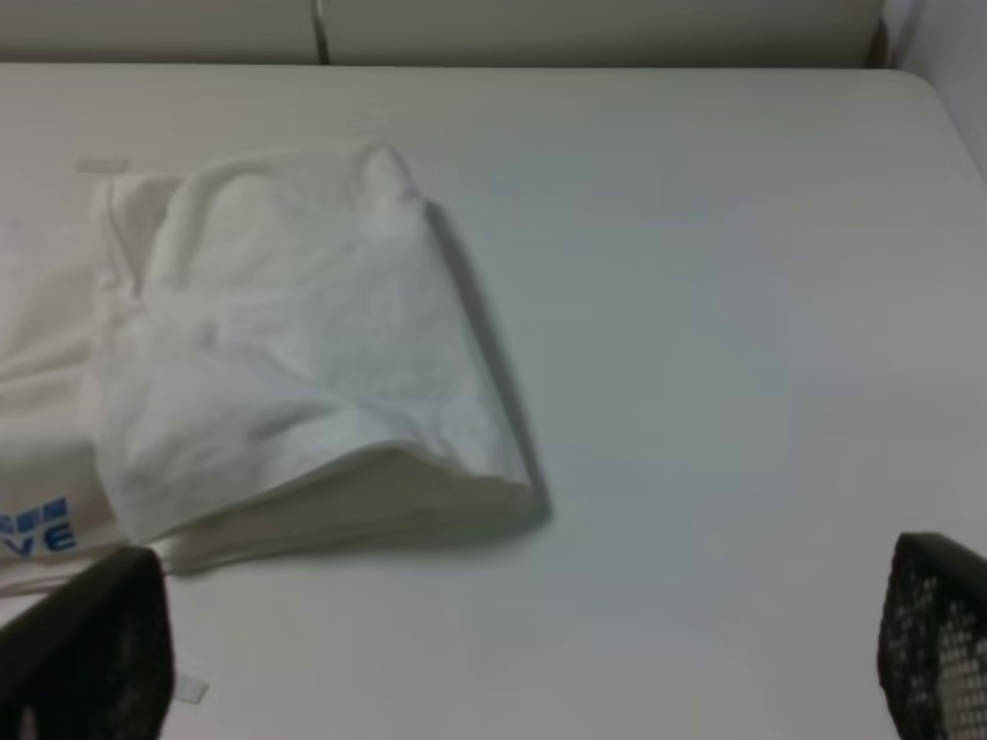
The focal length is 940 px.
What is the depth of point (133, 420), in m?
0.400
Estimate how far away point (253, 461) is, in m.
0.390
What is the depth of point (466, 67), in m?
0.712
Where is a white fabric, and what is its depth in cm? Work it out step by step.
Pixel: (286, 369)
Endpoints: (84, 385), (467, 317)
Size in pixels = √((467 - 84)² + (385 - 317)²) = 389 px
True size ≈ 17.9 cm
Depth = focal length × true size / size in pixels = 940 × 17.9 / 389 = 43.3 cm
